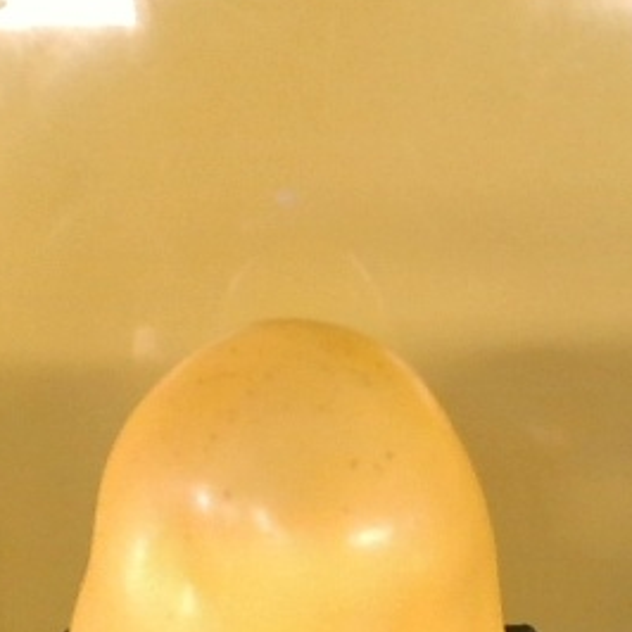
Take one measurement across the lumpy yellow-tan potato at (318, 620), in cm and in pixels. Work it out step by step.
True span ≈ 6.4 cm
Opposite edges: (72, 620), (502, 620)
Span in the image = 502 − 72 = 430 px
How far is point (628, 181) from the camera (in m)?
0.21
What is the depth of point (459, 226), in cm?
21.4
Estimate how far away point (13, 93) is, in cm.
20.3
